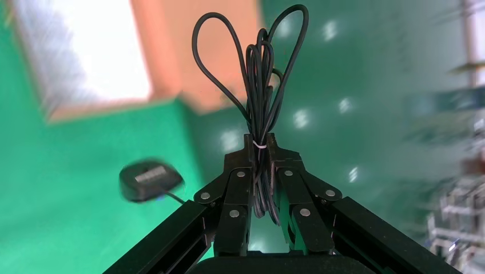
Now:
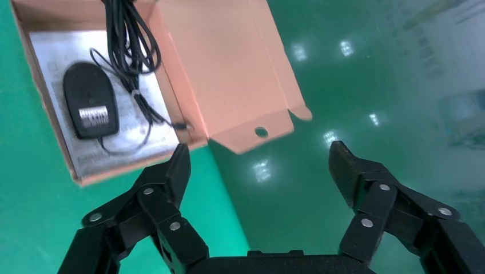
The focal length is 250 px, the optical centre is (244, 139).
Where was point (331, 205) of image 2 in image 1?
hidden
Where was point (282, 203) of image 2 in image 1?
hidden
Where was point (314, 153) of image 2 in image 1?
[283, 130]
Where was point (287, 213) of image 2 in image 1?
hidden
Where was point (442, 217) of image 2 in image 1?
on the gripper
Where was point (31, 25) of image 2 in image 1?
out of view
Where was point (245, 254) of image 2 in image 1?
hidden
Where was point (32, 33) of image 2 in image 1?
out of view
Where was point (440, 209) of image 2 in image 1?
on the gripper
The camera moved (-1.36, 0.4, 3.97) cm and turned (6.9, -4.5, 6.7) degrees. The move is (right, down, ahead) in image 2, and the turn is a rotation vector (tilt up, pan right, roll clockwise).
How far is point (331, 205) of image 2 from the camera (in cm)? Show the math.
Same point in image 1: hidden, so can't triangulate
Estimated depth ≈ 60.7 cm
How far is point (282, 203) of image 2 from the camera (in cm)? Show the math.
Same point in image 1: hidden, so can't triangulate
Estimated depth ≈ 52.1 cm
